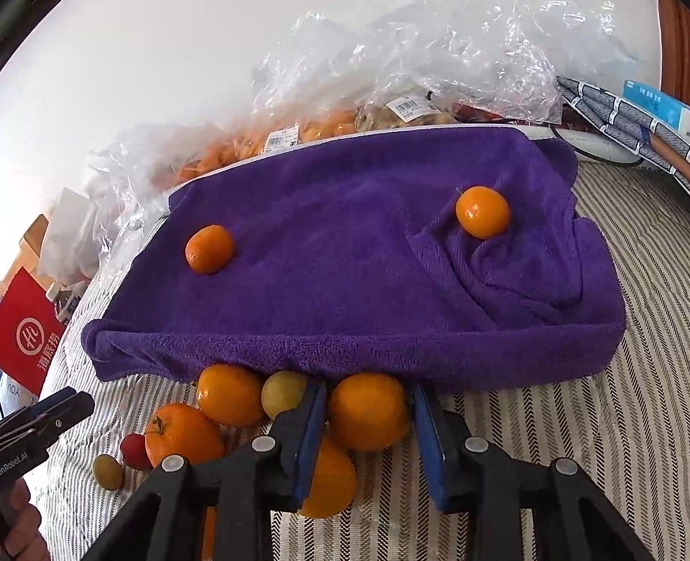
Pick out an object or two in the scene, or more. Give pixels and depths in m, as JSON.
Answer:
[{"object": "orange", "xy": [367, 411], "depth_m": 0.099}]

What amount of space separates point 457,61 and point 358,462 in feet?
1.199

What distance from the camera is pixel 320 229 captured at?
22.0 centimetres

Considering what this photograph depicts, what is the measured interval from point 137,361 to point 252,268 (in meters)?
0.110

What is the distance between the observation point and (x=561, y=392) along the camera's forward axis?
0.105 m

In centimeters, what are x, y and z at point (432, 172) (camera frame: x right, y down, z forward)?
(6.8, -8.8, 22.8)

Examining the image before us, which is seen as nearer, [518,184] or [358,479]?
[358,479]

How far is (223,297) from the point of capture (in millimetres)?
203

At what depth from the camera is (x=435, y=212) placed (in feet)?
0.629

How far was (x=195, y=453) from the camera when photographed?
108 millimetres

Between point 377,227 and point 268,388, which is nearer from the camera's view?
point 268,388

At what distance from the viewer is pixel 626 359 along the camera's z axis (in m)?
0.099

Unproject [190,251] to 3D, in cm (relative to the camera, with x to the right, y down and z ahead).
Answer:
(-11.9, -2.4, 21.4)

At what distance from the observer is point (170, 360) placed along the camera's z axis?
154 millimetres

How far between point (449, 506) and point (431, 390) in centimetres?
4.9

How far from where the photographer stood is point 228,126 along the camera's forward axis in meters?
0.407

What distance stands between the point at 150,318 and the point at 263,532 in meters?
0.216

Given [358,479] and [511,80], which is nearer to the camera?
[358,479]
